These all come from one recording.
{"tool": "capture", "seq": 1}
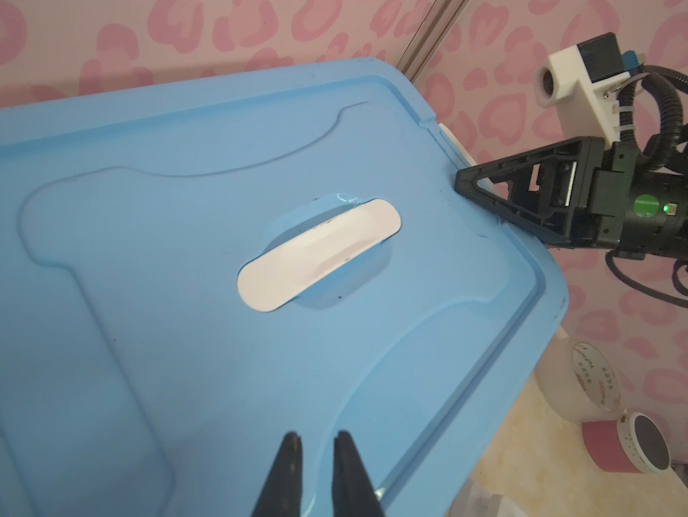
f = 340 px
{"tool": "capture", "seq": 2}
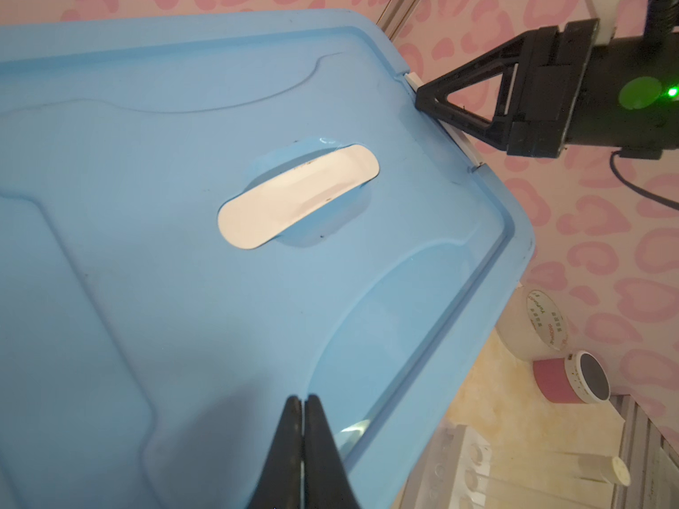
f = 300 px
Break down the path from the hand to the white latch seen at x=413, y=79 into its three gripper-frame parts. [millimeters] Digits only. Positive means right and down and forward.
(100, -89, 220)
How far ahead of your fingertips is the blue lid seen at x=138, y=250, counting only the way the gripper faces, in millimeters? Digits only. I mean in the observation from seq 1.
69
